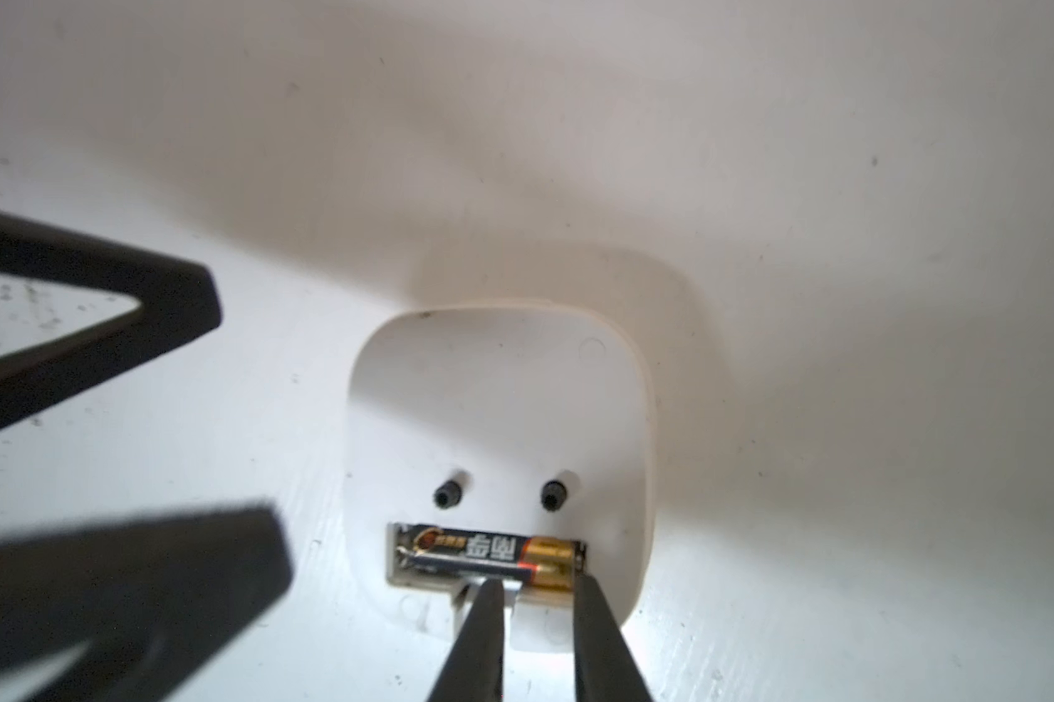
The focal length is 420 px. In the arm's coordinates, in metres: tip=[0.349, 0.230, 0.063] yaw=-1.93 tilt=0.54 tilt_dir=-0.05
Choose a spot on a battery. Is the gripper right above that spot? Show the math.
Battery: at (543, 562)
Spot straight below the gripper: (552, 552)
Gap right in the picture: about -0.003 m
Gap up in the picture: about -0.003 m
Picture right, in the arm's axes = (cos(yaw), sin(yaw)) = (cos(-1.93), sin(-1.93)) = (-0.352, -0.936)
Picture up, in the arm's axes = (-sin(yaw), cos(yaw)) = (0.936, -0.352)
Move = gap right * picture right + gap up * picture up = -0.003 * (-0.352, -0.936) + (-0.003) * (0.936, -0.352) = (-0.002, 0.004) m
New position = tip + move = (0.349, 0.230) + (-0.002, 0.004) = (0.347, 0.234) m
Length of the move = sqrt((-0.002)^2 + 0.004^2) = 0.004 m
Lined up (within 0.02 m)? 0.004 < 0.02, so yes
